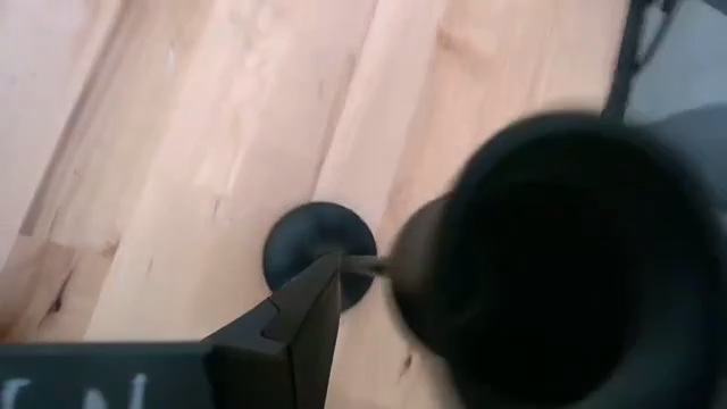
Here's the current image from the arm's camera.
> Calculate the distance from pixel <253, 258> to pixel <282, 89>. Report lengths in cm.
About 11 cm.
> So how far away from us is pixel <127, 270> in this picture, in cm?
About 20 cm.
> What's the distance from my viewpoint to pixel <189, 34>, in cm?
About 22 cm.
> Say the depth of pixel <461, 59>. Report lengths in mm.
About 262 mm.
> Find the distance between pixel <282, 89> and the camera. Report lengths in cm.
About 23 cm.
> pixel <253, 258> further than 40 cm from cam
No.
